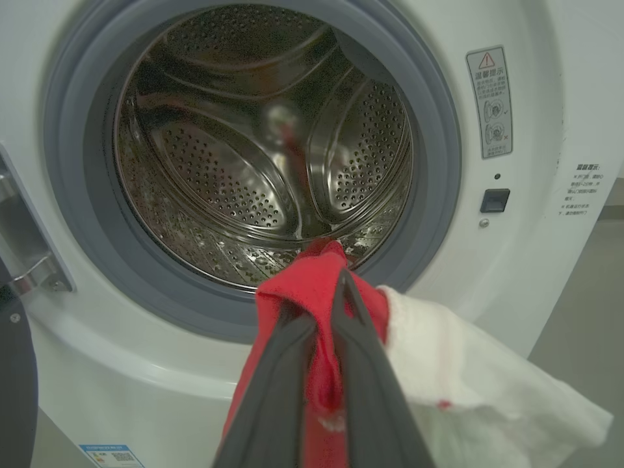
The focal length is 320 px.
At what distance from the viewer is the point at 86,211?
0.277m

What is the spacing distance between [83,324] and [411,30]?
41.3 centimetres

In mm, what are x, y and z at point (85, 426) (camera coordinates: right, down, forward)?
(-301, 256, 407)

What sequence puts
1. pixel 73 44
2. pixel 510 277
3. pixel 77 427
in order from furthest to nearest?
1. pixel 77 427
2. pixel 510 277
3. pixel 73 44

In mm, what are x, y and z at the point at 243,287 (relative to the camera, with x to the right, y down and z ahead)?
(-89, 72, 420)

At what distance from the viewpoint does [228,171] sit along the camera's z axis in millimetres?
654

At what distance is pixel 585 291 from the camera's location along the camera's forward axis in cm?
88.2

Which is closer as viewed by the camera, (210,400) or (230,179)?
(210,400)

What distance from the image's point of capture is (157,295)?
0.328m

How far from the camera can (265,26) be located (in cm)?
52.4

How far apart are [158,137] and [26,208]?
39.0 centimetres

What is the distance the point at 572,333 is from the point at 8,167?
1079 mm

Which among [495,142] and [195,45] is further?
[195,45]

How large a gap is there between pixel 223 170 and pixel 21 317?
0.439 metres

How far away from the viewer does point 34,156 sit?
0.254m

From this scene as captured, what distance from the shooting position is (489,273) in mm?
323

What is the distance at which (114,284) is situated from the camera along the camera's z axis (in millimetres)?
314

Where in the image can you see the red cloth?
(311, 293)
